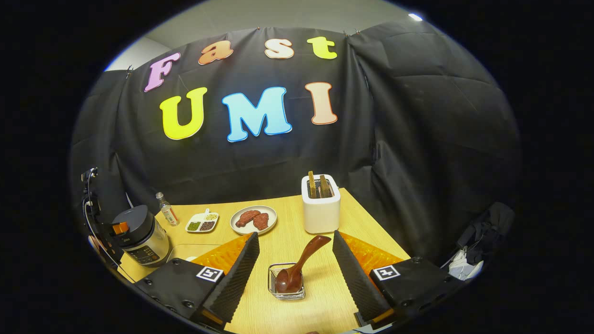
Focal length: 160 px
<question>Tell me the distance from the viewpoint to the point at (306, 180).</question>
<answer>0.574 meters or so.</answer>
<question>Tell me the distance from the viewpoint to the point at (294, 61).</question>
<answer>0.784 meters or so.</answer>
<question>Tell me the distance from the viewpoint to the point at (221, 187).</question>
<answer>0.814 meters or so.</answer>
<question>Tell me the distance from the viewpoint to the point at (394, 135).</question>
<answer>0.805 meters or so.</answer>
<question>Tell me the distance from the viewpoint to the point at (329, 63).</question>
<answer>0.835 meters or so.</answer>
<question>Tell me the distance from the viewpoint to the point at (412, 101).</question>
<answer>0.605 meters or so.</answer>
